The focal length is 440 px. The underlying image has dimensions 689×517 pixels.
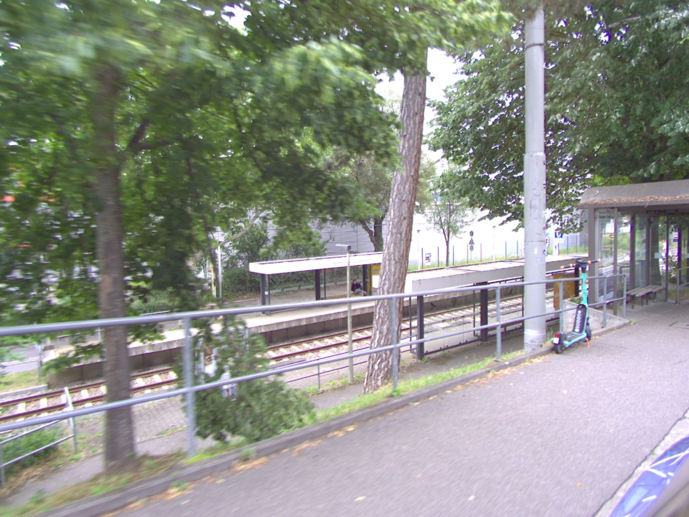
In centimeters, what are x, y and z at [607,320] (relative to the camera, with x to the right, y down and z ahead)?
(525, 119, 926)

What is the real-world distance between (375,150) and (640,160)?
12.4m

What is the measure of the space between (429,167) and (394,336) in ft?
54.7

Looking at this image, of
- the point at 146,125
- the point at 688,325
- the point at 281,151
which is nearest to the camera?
the point at 146,125

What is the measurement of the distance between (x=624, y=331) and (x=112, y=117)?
8278 millimetres

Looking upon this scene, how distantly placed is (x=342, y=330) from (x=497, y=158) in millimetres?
12184

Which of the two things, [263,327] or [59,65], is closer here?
[59,65]

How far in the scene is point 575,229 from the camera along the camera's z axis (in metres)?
18.2

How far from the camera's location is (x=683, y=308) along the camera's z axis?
36.5 feet

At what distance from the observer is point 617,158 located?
1341cm

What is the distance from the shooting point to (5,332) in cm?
389

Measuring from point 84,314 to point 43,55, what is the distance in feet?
12.7

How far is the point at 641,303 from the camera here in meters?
11.4

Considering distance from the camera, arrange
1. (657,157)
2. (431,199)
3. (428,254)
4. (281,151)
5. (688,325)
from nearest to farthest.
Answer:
1. (281,151)
2. (688,325)
3. (657,157)
4. (431,199)
5. (428,254)

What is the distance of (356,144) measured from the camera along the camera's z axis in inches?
138

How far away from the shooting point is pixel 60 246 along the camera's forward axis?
3275 mm

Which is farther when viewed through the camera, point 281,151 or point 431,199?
point 431,199

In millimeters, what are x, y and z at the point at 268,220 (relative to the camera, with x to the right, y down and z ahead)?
(-876, -416, 4915)

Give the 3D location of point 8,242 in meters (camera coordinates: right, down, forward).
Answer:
(-2.58, -0.12, 3.16)

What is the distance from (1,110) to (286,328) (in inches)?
807

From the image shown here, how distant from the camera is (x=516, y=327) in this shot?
61.9ft

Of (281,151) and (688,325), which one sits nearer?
(281,151)

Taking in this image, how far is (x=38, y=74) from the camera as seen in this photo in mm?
1718
